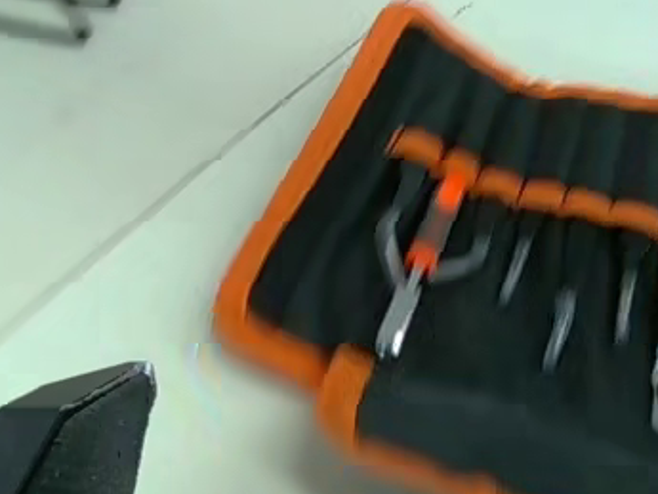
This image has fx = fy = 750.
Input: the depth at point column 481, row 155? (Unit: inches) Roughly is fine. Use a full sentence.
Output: Measured from the camera, point column 481, row 155 is 10 in away.
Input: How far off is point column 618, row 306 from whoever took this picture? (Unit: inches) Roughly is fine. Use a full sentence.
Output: From where the picture was taken, point column 618, row 306 is about 9 in away.
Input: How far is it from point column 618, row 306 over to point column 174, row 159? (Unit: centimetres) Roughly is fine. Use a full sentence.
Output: Measured in 3D, the distance from point column 618, row 306 to point column 174, row 159 is 15 cm.
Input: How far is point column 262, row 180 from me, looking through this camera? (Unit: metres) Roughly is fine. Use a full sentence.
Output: The estimated depth of point column 262, row 180 from the camera is 0.26 m.
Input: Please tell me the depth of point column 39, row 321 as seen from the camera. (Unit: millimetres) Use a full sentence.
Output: Relative to the camera, point column 39, row 321 sits at a depth of 215 mm.
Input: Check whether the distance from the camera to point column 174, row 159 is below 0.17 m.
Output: no
